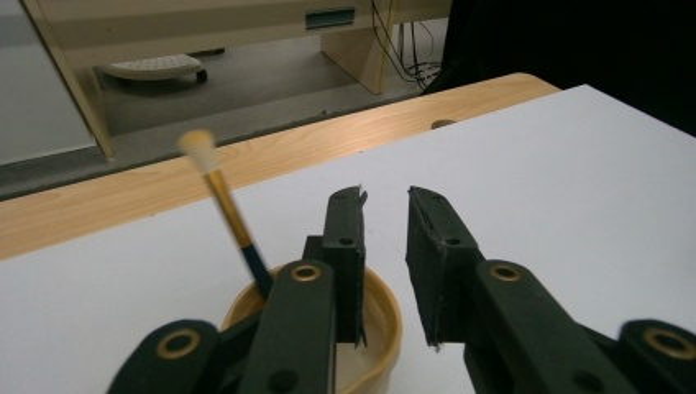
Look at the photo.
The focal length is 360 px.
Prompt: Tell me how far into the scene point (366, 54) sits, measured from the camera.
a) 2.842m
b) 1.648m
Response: b)

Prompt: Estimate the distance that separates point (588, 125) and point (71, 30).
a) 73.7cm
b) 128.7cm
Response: b)

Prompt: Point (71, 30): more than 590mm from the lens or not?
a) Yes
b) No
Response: a)

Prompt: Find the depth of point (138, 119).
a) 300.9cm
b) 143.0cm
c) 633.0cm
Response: b)

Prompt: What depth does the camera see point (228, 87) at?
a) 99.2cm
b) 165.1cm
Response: b)

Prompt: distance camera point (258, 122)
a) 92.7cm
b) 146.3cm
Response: b)

